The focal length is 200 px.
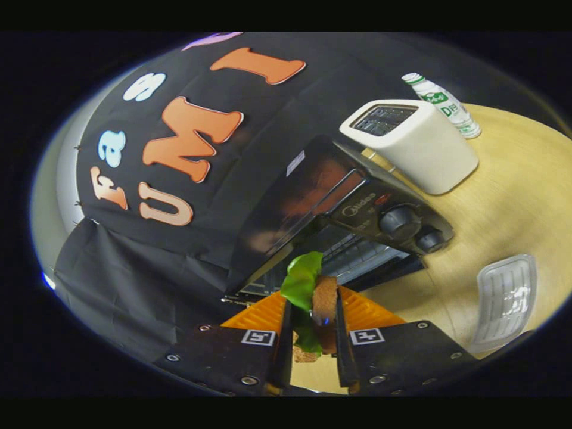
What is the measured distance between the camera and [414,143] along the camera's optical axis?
0.177 m

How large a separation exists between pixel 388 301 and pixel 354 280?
0.070 meters

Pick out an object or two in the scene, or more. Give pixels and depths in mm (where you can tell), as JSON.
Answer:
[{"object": "sandwich", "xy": [317, 304], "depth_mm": 106}, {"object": "white slot toaster", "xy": [416, 149], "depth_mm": 182}, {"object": "small bottle", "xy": [443, 104]}, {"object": "clear plastic tray", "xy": [505, 298]}, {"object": "toaster oven", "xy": [344, 220], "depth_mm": 148}, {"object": "wooden desk", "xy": [523, 196]}]

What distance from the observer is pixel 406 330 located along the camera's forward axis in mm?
55

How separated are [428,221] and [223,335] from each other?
0.192 meters

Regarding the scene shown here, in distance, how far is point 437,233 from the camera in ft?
0.512

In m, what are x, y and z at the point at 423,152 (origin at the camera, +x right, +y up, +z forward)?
(0.163, 0.090, 0.184)

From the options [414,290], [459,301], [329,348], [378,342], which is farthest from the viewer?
[414,290]

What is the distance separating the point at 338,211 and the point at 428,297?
0.622ft

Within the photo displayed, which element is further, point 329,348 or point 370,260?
point 370,260

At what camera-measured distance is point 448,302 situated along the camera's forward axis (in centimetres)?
14.7

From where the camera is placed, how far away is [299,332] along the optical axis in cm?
10.0

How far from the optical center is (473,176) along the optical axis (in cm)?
17.8

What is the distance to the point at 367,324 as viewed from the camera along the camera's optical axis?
0.075 meters

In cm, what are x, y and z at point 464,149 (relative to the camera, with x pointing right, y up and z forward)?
(23.8, 10.9, 16.8)

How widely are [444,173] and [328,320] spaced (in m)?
0.259

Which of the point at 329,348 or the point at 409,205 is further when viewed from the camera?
the point at 409,205

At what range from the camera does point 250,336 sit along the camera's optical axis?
67mm
